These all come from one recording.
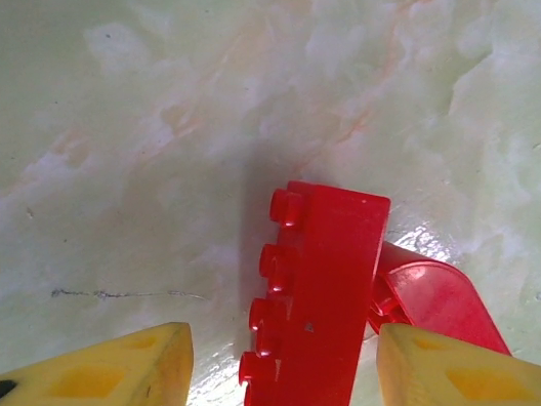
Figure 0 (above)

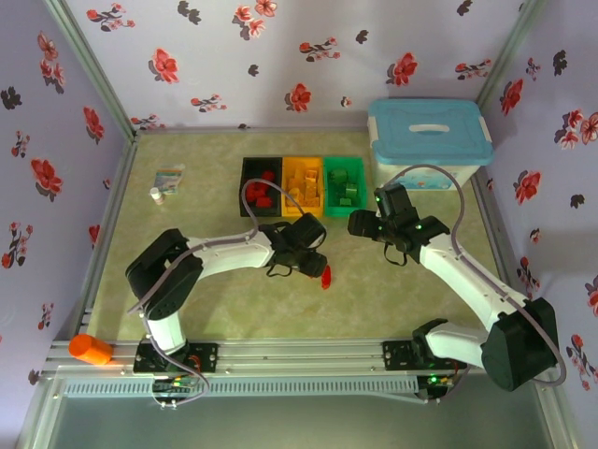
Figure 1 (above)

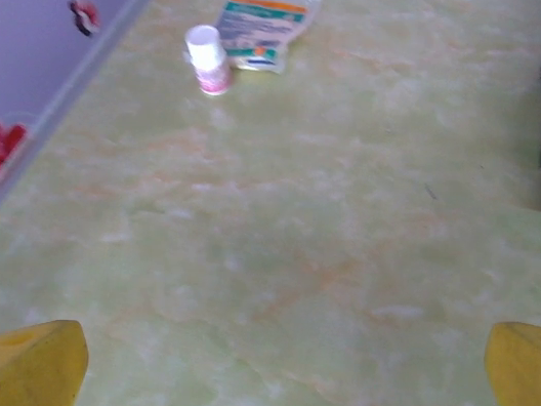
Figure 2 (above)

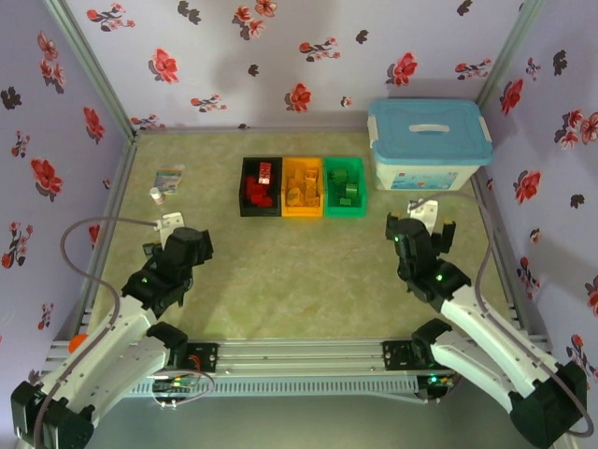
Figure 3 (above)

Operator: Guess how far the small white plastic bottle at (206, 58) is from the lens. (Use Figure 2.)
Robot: Around 31.1 centimetres
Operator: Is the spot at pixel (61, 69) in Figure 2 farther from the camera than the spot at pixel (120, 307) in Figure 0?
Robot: Yes
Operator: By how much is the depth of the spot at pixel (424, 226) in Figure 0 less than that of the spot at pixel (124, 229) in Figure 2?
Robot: 15.7 centimetres
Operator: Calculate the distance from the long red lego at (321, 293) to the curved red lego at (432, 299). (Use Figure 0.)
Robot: Around 2.9 centimetres
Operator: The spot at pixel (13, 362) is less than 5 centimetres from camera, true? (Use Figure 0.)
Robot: No
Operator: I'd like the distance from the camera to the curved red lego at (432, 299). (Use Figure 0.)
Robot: Around 9.9 centimetres
